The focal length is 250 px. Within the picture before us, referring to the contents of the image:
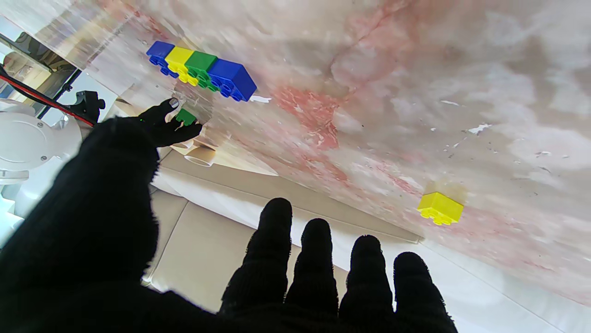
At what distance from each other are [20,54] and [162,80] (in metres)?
1.796

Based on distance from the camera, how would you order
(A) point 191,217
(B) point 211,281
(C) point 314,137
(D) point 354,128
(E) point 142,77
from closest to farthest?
(D) point 354,128, (C) point 314,137, (E) point 142,77, (B) point 211,281, (A) point 191,217

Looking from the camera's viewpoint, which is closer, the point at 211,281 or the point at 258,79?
the point at 258,79

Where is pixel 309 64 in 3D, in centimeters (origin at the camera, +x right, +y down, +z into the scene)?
(0.8, -7.6, 17.9)

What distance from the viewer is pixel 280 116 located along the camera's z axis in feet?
0.929

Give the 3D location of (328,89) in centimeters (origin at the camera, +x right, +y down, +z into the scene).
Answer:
(2.3, -6.2, 19.5)

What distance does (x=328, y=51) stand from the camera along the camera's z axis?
6.28 inches

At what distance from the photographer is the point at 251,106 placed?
0.297 metres

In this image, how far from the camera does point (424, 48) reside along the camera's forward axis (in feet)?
0.411

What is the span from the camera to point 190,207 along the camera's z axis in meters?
0.694

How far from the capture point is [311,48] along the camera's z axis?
0.164m

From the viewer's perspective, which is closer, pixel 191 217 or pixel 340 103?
pixel 340 103

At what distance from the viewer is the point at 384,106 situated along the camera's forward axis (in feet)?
0.593

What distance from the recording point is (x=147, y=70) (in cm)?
36.2

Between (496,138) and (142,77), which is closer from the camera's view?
(496,138)

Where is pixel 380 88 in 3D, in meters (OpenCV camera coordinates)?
(0.054, -0.054, 0.166)

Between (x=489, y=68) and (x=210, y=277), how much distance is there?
2.096ft

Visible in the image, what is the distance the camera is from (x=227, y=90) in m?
0.235

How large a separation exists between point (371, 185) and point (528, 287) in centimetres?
31.4

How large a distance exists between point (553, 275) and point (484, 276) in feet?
0.376

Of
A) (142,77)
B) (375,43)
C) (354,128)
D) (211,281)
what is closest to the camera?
(375,43)

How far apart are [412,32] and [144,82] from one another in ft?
1.479

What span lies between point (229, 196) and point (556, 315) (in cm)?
65.3
